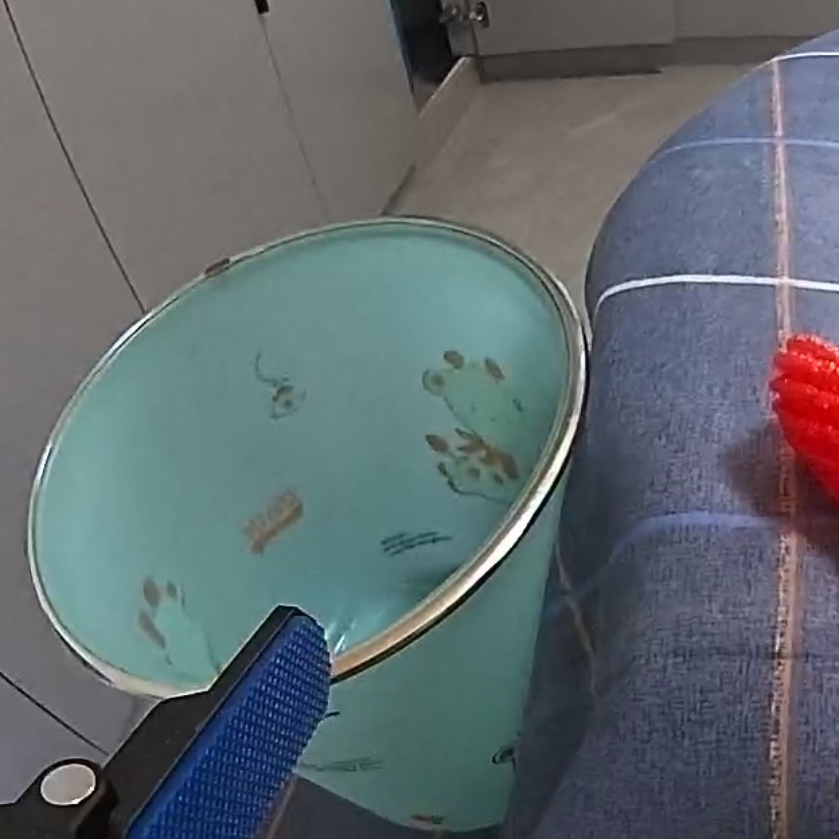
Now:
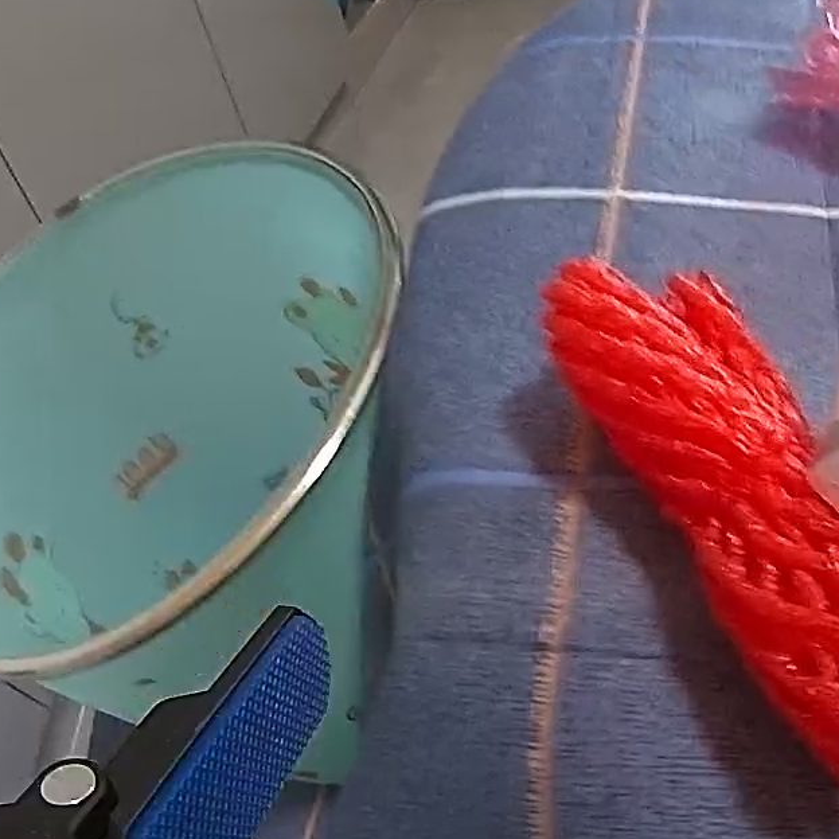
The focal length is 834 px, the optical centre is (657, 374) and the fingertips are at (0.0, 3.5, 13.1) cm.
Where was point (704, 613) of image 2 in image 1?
out of view
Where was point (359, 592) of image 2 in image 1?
[537, 634]
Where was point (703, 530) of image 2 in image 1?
out of view
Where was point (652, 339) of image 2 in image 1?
out of view
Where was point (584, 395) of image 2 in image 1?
[805, 447]
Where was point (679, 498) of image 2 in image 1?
out of view
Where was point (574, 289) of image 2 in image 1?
[801, 358]
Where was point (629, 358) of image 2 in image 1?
out of view
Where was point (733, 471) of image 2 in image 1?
out of view
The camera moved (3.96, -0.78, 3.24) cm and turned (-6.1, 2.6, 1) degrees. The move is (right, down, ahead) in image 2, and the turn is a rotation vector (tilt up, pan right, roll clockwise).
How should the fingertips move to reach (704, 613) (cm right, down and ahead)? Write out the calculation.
Same point in image 1: out of view, so can't triangulate
Estimated depth ≈ 14.5 cm
Right of the camera = (x - centre x) × depth / focal length = (704 - 657) × 14.5 / 834 = 0.8 cm
Down from the camera = (y - centre y) × depth / focal length = (613 - 374) × 14.5 / 834 = 4.2 cm
Offset = (right, down, depth) - fingertips = (0.8, 4.2, 14.5) - (0.0, 3.5, 13.1) = (0.8, 0.7, 1.4) cm
Is that point where the fingertips would close? maybe
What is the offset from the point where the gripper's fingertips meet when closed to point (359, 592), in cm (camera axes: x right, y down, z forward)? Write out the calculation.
Same point in image 1: (537, 634)
Lens distortion: too large to triangulate
Estimated depth ≈ 23.0 cm
Right of the camera ≈ -8.8 cm
Down from the camera ≈ 6.4 cm
Offset = (right, down, depth) - fingertips = (-8.8, 6.4, 23.0) - (0.0, 3.5, 13.1) = (-8.8, 2.9, 9.9) cm
Is that point where the fingertips would close? no
